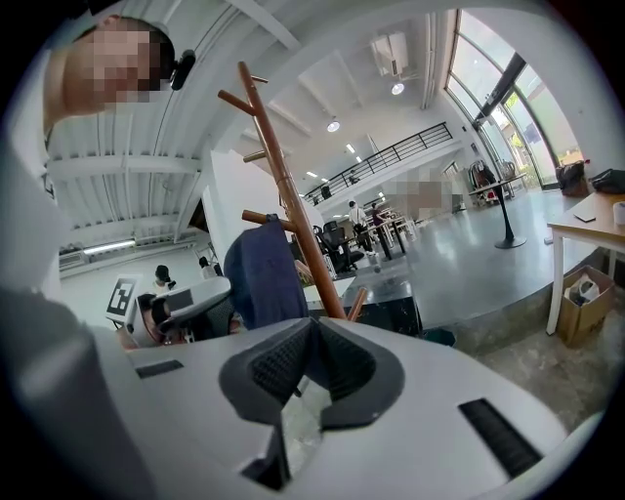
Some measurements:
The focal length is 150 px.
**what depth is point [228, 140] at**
143 centimetres

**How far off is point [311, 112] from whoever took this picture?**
471 centimetres

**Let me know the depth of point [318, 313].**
59 centimetres

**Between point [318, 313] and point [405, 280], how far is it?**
38 centimetres

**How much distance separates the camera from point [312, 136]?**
588 centimetres

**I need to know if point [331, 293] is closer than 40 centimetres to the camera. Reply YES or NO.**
YES

